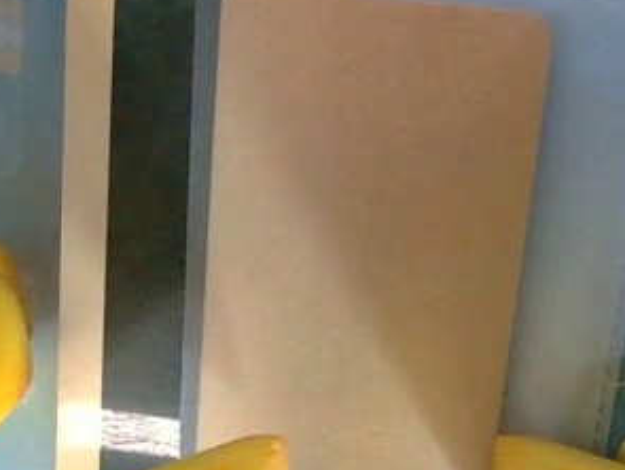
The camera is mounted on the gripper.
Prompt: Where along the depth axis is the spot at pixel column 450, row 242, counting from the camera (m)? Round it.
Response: ~0.09 metres

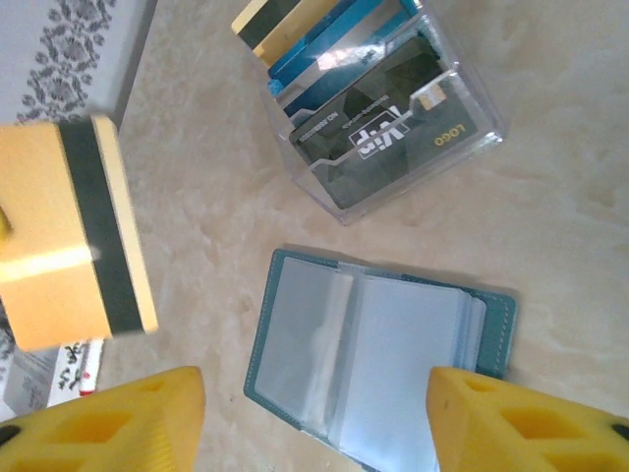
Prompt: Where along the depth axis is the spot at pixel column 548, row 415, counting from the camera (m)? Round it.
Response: ~0.07 metres

